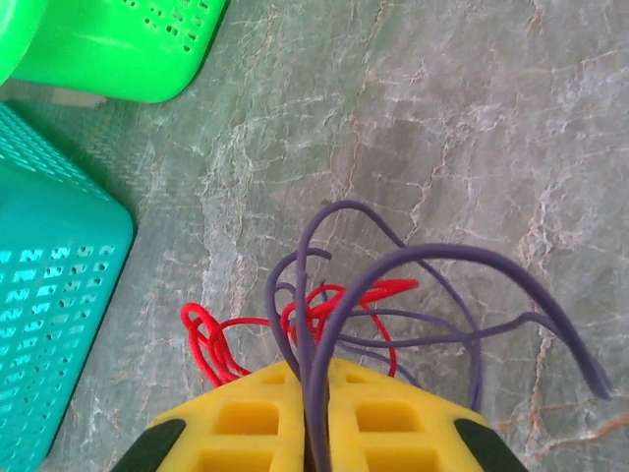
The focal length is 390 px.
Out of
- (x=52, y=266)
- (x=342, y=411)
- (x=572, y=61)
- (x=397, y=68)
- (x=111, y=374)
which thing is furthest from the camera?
(x=111, y=374)

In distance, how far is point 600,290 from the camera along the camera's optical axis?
0.11 m

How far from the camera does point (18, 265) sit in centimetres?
16.8

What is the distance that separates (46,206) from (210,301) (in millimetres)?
86

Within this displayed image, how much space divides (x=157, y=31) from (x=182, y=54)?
2.0cm

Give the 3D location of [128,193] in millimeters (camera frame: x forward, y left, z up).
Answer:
(240, 120, 25)

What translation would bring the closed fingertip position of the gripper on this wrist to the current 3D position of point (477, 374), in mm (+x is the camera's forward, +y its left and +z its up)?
(36, -53, -13)

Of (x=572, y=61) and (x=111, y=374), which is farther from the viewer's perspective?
(x=111, y=374)

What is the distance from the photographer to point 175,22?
18.2cm

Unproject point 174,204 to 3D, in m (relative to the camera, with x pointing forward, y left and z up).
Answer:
(0.217, 0.081, 0.016)

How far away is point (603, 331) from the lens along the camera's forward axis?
0.369ft

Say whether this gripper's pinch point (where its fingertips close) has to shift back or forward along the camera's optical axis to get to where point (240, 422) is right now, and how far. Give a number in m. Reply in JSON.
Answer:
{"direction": "back", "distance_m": 0.022}

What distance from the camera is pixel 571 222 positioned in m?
0.12

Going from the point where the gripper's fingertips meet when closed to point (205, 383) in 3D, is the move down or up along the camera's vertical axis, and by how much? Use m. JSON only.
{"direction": "down", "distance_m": 0.040}

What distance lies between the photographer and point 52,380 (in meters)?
0.22

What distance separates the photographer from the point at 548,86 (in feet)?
0.41

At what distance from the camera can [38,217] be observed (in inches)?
6.68

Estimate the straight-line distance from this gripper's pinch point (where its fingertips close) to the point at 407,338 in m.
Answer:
0.06

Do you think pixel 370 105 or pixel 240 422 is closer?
pixel 240 422

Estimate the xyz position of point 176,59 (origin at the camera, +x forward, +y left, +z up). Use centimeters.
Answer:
(19.6, 7.3, 8.9)

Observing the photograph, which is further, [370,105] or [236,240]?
[236,240]

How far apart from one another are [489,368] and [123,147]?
24.2 cm

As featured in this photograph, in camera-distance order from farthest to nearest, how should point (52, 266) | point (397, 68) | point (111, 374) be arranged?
point (111, 374) > point (52, 266) > point (397, 68)

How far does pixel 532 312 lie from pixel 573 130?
0.06 m

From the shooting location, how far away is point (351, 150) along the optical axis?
0.16 metres

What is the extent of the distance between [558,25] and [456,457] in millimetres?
138

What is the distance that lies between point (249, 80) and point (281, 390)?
6.55 inches
